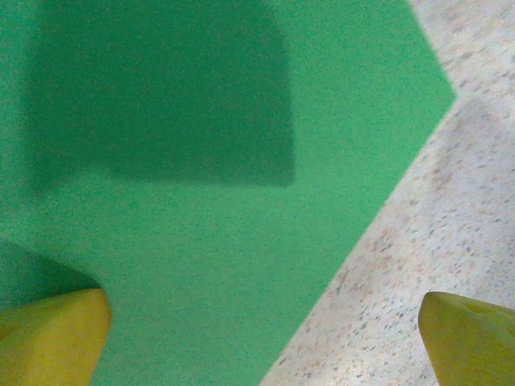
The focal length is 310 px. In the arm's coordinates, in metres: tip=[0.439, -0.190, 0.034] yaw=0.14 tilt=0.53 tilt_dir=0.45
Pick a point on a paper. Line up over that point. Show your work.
Paper: pixel (201, 200)
Going straight down, the gripper lands at: (233, 273)
Offset right in the picture ≈ -0.010 m
Offset up in the picture ≈ 0.029 m
Picture right, in the arm's axes = (cos(yaw), sin(yaw)) = (cos(0.14), sin(0.14)) = (0.990, 0.140)
Picture up, in the arm's axes = (-sin(yaw), cos(yaw)) = (-0.140, 0.990)
Move = offset right · picture right + offset up · picture up = -0.010 · (0.990, 0.140) + 0.029 · (-0.140, 0.990) = (-0.014, 0.027) m
Target = tip + move = (0.439, -0.190) + (-0.014, 0.027) = (0.425, -0.163) m
Length of the move = √((-0.014)² + 0.027²) = 0.030 m
Already lined up (within 0.02 m)? 0.030 ≥ 0.02, so no
